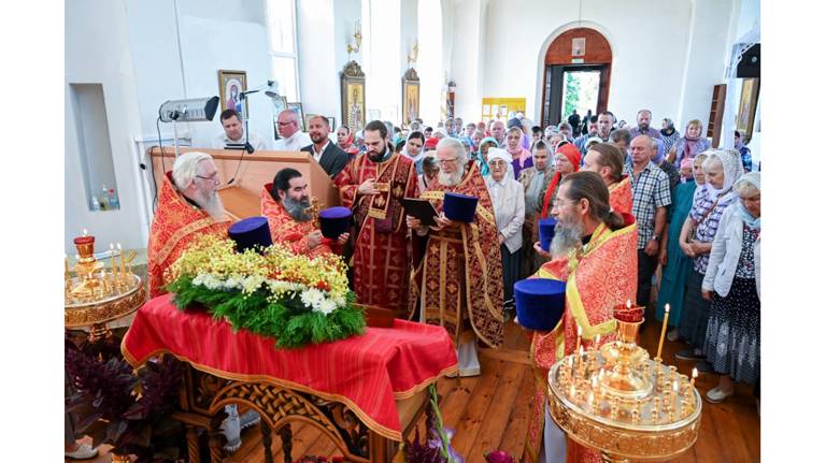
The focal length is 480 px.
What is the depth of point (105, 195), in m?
5.449
